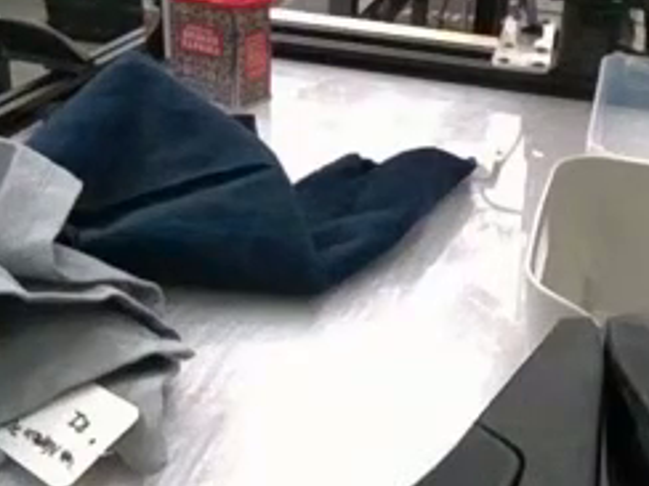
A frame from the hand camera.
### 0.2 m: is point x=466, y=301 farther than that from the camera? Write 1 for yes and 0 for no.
1

